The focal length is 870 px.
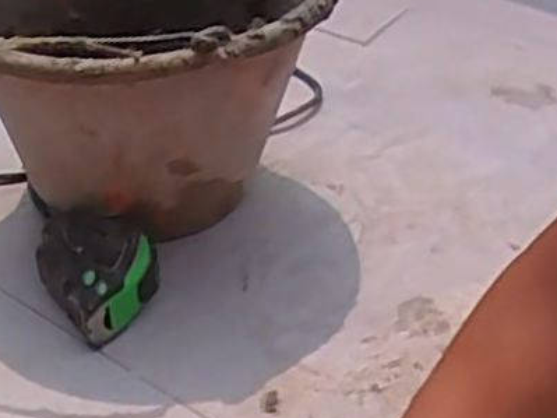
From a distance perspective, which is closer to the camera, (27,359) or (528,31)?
(27,359)

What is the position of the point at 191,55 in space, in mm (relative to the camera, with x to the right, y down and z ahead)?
(-52, -92, 522)

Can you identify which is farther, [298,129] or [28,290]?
[298,129]

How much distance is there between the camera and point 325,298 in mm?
643

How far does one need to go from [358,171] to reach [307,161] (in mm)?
43

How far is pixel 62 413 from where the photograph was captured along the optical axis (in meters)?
0.544

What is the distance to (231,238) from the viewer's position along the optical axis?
68.5 centimetres

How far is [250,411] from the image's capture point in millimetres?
564

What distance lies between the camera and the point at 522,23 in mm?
948

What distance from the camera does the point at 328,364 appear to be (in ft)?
1.960

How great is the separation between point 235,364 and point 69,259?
0.435ft

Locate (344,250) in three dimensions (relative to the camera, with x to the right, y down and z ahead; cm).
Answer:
(4.7, 3.2, 68.6)

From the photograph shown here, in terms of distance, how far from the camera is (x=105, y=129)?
567 millimetres

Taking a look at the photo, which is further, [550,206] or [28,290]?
[550,206]

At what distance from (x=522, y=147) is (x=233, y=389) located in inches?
14.22

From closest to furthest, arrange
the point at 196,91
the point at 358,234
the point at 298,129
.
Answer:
the point at 196,91, the point at 358,234, the point at 298,129

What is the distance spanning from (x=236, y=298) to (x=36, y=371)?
153 millimetres

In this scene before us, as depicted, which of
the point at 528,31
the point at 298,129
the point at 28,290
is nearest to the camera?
the point at 28,290

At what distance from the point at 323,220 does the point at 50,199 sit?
0.709 feet

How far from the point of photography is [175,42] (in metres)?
0.521

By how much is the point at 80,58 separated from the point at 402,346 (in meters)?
0.290

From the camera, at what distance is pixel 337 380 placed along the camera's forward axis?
0.588 metres

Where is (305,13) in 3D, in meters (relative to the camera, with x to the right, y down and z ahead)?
(0.016, -0.125, 0.568)
